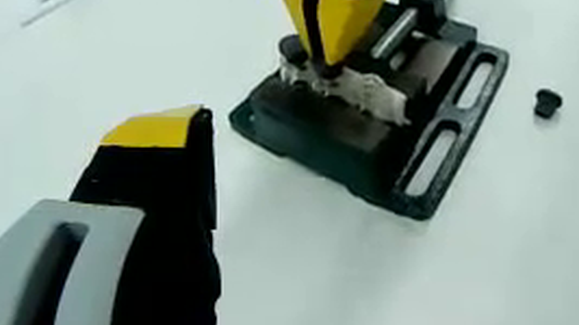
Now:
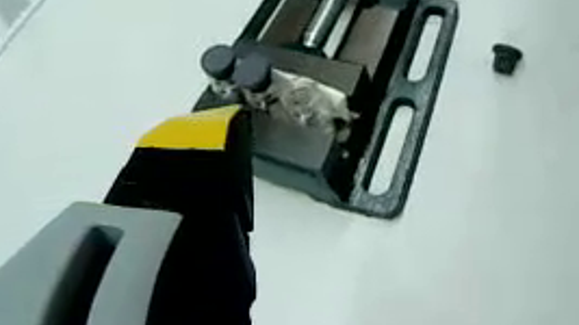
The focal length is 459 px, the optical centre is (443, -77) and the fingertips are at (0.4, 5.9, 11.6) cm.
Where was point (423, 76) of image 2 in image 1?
[471, 106]
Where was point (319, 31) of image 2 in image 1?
[387, 48]
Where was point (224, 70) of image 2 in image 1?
[298, 55]
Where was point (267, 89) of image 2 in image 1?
[336, 79]
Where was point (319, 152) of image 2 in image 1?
[371, 143]
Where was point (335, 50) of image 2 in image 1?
[398, 66]
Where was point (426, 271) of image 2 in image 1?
[447, 271]
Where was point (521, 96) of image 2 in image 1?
[558, 136]
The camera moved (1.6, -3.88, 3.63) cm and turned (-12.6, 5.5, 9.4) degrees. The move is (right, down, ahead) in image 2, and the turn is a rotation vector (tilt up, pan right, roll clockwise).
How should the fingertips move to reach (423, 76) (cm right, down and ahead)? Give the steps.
Match in image 1: (471, 106)
Lens distortion: small
Without the rotation = (471, 106) rotated by (12.6, -5.5, -9.4) degrees = (446, -6)
Shift in y = -6 - 76 = -82 px
Pixels from centre = -6 - (-77) = 71 px
Depth = (focal length * move down - pixels from centre * move ahead) / shift = (459 * (-3.88) - 71 * 3.63) / (-82) = (-1780.92 - 257.73) / (-82) = -2038.65 / (-82) = 24.9 cm
Right of the camera ~ -1.1 cm
Down from the camera ~ 8.7 cm
Offset = (right, down, depth) - fingertips = (-1.1, 8.7, 24.9) - (0.4, 5.9, 11.6) = (-1.5, 2.8, 13.3) cm
Between the fingers? no
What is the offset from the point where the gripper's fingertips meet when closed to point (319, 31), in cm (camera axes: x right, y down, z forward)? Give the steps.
Match in image 1: (387, 48)
Lens distortion: small
Without the rotation = (387, 48) rotated by (12.6, -5.5, -9.4) degrees = (357, -44)
Shift in y = -44 - 31 = -75 px
Pixels from centre = -44 - (-77) = 33 px
Depth = (focal length * move down - pixels from centre * move ahead) / shift = (459 * (-3.88) - 33 * 3.63) / (-75) = (-1780.92 - 119.79) / (-75) = -1900.71 / (-75) = 25.3 cm
Right of the camera ~ -7.1 cm
Down from the camera ~ 6.2 cm
Offset = (right, down, depth) - fingertips = (-7.1, 6.2, 25.3) - (0.4, 5.9, 11.6) = (-7.5, 0.3, 13.7) cm
Between the fingers? no
